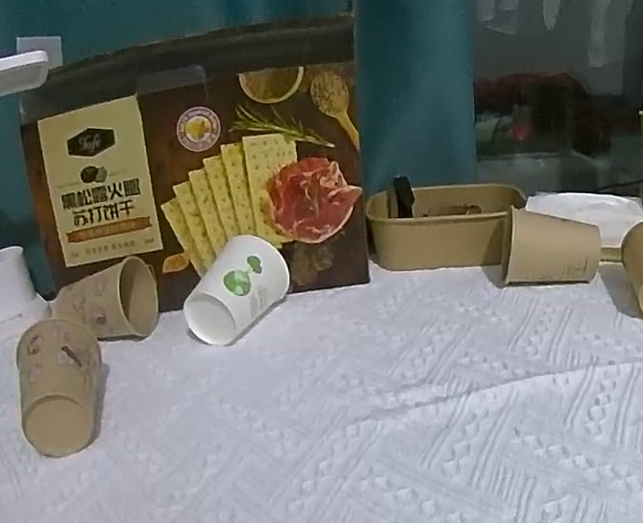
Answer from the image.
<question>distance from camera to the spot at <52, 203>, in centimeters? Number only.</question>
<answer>56.1</answer>
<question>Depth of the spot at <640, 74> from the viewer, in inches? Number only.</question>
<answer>44.7</answer>
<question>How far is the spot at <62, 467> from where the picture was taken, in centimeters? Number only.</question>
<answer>37.7</answer>
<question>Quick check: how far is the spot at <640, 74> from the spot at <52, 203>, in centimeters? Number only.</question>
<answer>117.5</answer>
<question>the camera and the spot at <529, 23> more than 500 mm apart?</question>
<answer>Yes.</answer>
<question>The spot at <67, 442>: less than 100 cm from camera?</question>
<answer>Yes.</answer>
